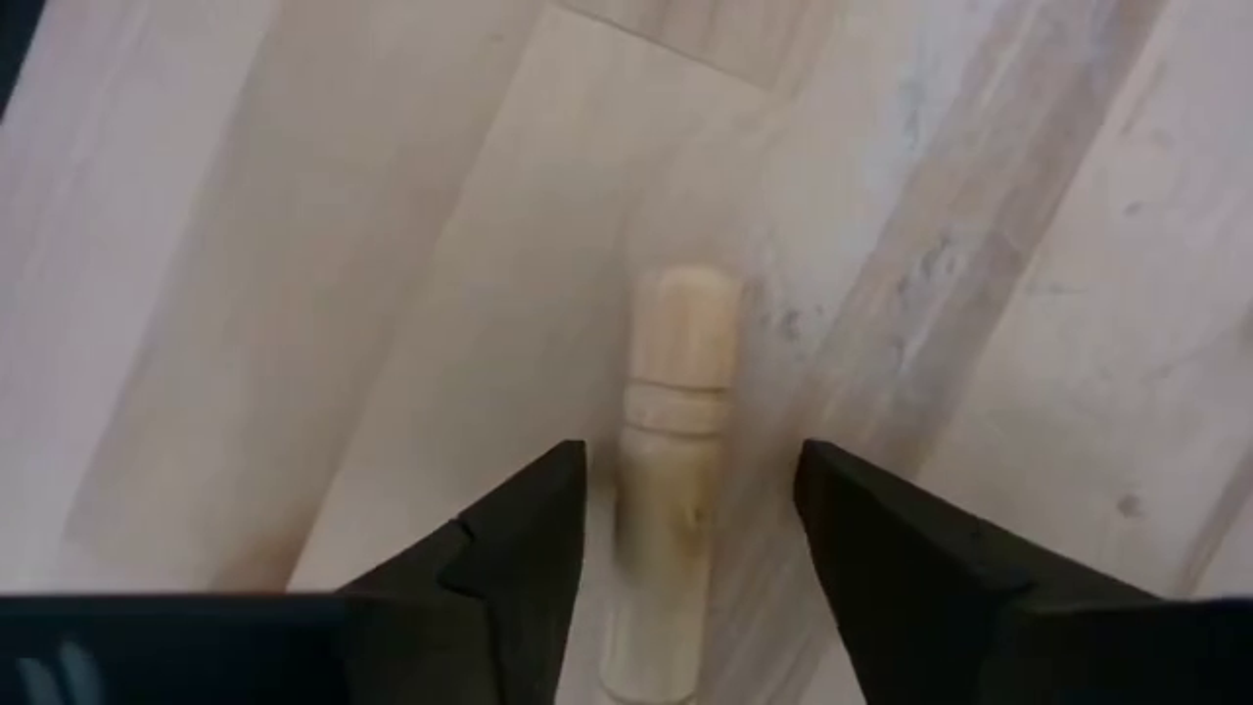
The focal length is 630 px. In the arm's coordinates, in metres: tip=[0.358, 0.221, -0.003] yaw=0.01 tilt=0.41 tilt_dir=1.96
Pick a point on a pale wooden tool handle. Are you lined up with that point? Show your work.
Pale wooden tool handle: at (686, 333)
Going straight down, the gripper lands at: (689, 463)
Gap right in the image ≈ 0.000 m
Gap up in the image ≈ 0.022 m
Image right, in the arm's axes = (cos(yaw), sin(yaw)) = (cos(0.01), sin(0.01)) = (1.000, 0.010)
Image up, in the arm's axes = (-sin(yaw), cos(yaw)) = (-0.010, 1.000)
Move = gap right × image right + gap up × image up = 0.000 × (1.000, 0.010) + 0.022 × (-0.010, 1.000) = (0.000, 0.022) m
Goal = tip + move = (0.358, 0.221) + (0.000, 0.022) = (0.358, 0.243) m
Distance to move = √(0.000² + 0.022²) = 0.022 m
Lined up (within 0.02 m)? 0.022 ≥ 0.02, so no
